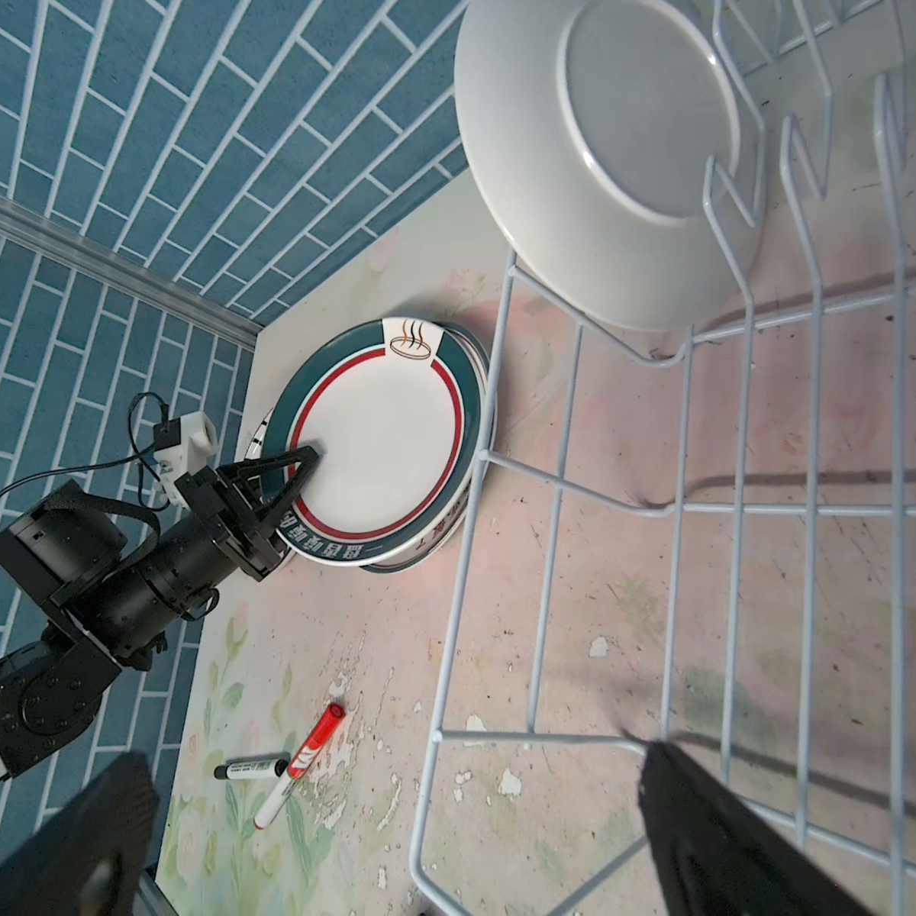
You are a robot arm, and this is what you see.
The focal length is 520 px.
I'm aiming for the plate near (593, 90): left or right from here?
For the plate near (593, 90), it's right.
find the forward offset of the plate near (593, 90) from the fingertips along the gripper's pointing direction
Give it in mm.
Roughly 205mm ahead of the tips.
In the gripper's camera frame: up or down to point at the plate near (593, 90)?
Up, as the camera sees it.
